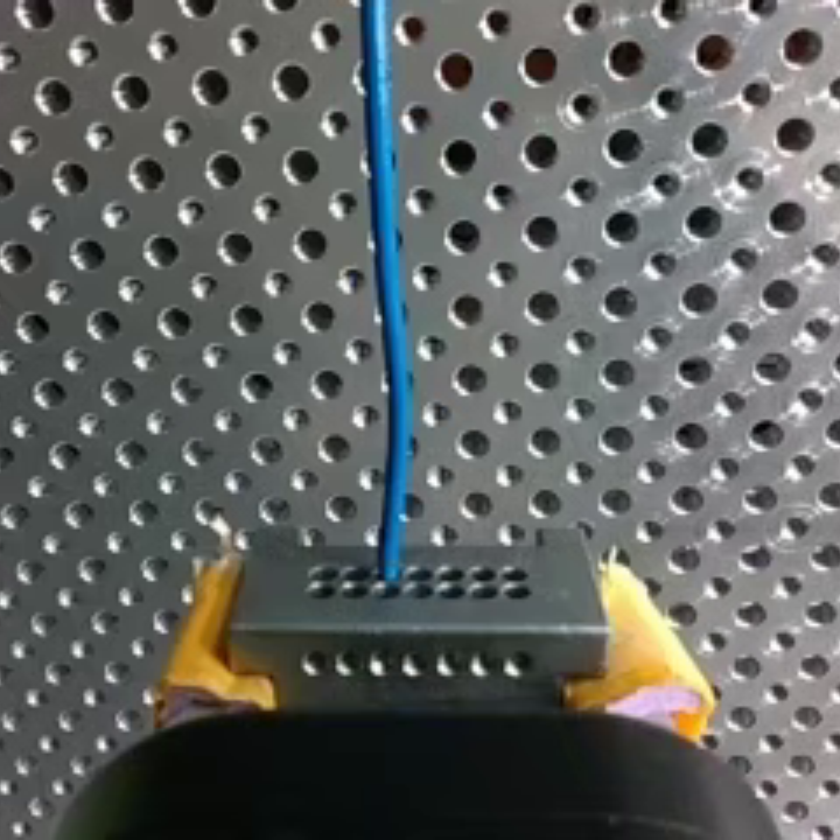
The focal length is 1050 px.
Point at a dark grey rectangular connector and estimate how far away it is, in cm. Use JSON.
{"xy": [467, 635], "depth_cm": 11.3}
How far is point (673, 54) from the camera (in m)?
0.25
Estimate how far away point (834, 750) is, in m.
0.34
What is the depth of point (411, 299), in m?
0.28
